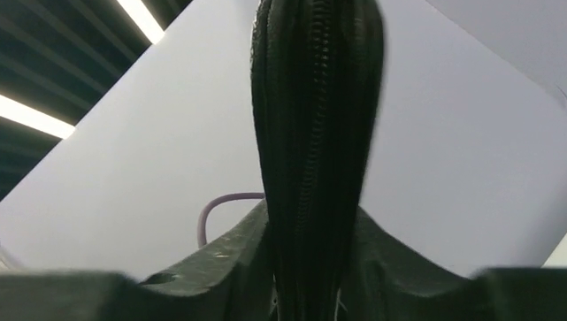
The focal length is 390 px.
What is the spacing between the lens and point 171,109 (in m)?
0.872

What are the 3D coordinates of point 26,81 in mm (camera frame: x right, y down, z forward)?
(-1959, -603, 3083)

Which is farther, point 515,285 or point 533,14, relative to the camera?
point 533,14

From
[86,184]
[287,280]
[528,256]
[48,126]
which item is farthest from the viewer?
[48,126]

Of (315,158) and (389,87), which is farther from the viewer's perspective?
(389,87)

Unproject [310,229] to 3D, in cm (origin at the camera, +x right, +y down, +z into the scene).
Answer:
(0.7, 1.8, 10.2)

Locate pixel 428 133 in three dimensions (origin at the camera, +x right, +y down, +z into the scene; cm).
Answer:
(31.7, -6.0, 81.4)

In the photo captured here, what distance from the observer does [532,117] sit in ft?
2.629

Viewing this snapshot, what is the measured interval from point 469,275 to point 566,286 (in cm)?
84.9

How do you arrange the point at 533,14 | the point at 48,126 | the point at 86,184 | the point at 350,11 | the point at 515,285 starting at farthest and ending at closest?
the point at 48,126
the point at 86,184
the point at 533,14
the point at 350,11
the point at 515,285

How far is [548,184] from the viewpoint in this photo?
0.778 meters

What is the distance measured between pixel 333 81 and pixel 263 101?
0.059 feet

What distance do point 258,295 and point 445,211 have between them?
2.563ft

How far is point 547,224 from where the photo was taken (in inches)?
30.19

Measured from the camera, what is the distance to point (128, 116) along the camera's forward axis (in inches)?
34.53

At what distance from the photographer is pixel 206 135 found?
2.812ft

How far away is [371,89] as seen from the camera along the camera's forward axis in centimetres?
9.1

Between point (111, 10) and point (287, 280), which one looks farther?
point (111, 10)

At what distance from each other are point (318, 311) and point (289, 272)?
0.051 feet

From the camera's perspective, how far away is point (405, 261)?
0.083 m

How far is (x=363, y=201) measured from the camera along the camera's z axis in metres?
0.803

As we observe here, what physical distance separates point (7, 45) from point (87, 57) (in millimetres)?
624

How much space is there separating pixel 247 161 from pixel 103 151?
1.033ft
